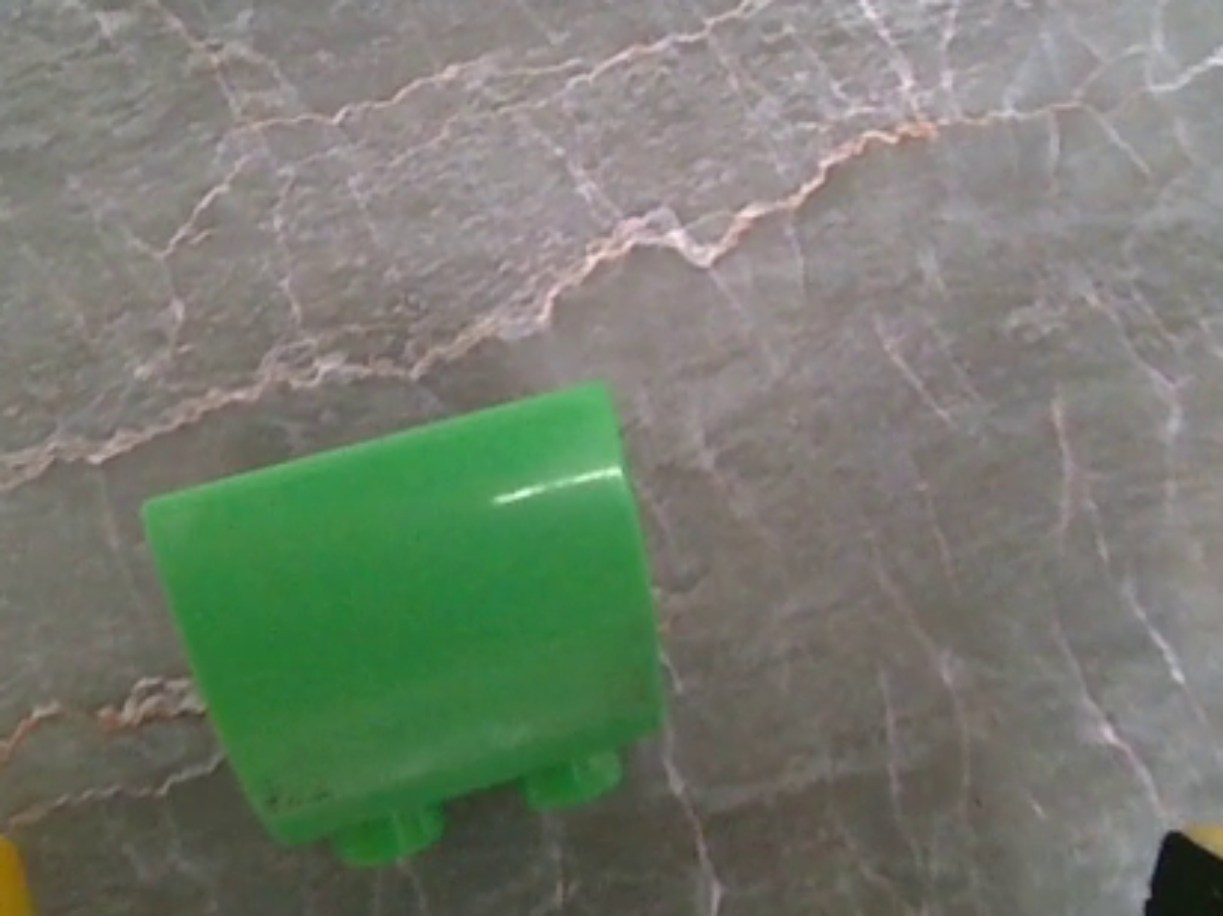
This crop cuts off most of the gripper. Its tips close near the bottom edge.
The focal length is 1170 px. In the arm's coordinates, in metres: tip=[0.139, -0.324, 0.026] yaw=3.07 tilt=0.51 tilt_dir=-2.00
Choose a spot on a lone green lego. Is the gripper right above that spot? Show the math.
Lone green lego: pixel (412, 620)
Where the gripper would land: (545, 838)
Offset right in the image ≈ -0.013 m
Offset up in the image ≈ 0.024 m
Image right, in the arm's axes = (cos(yaw), sin(yaw)) = (cos(3.07), sin(3.07)) = (-0.997, 0.072)
Image up, in the arm's axes = (-sin(yaw), cos(yaw)) = (-0.072, -0.997)
Move = offset right × image right + offset up × image up = -0.013 × (-0.997, 0.072) + 0.024 × (-0.072, -0.997) = (0.011, -0.025) m
Goal = tip + move = (0.139, -0.324) + (0.011, -0.025) = (0.150, -0.349) m
Length of the move = √(0.011² + (-0.025)²) = 0.027 m
Lined up (within 0.02 m)? 0.027 ≥ 0.02, so no
